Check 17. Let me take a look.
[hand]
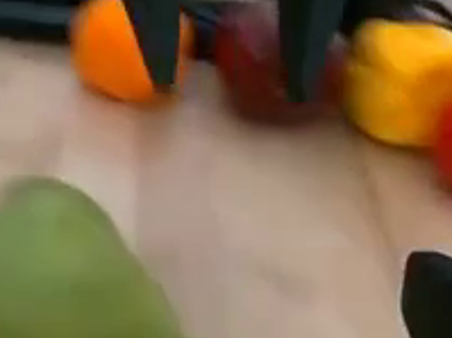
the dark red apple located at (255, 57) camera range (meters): 0.45
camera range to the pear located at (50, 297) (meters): 0.26
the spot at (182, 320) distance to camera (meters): 0.33
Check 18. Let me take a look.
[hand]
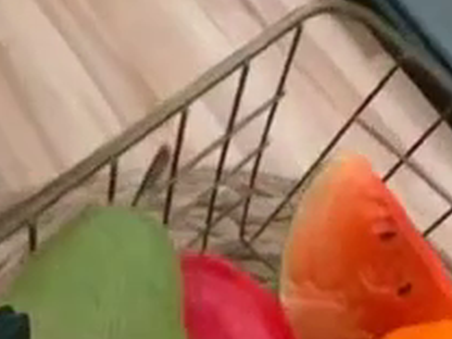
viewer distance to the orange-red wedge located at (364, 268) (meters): 0.26
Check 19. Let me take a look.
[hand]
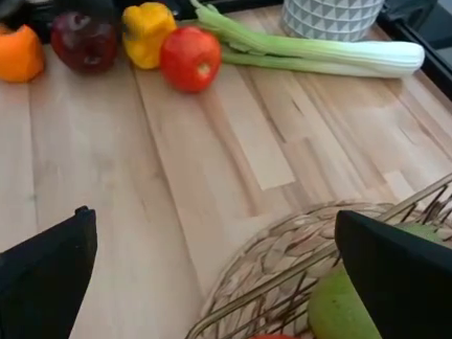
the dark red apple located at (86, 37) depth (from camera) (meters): 0.39
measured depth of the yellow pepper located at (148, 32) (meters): 0.40
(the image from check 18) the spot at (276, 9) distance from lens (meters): 0.44
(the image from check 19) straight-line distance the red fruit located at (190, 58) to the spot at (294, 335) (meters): 0.30
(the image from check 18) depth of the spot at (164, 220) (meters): 0.33
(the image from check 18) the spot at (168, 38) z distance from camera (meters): 0.40
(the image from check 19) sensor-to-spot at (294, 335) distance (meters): 0.29
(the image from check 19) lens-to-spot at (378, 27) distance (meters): 0.54
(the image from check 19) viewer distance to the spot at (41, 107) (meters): 0.40
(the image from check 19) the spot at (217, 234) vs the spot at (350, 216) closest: spot at (350, 216)
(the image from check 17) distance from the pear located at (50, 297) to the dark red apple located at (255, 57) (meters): 0.24
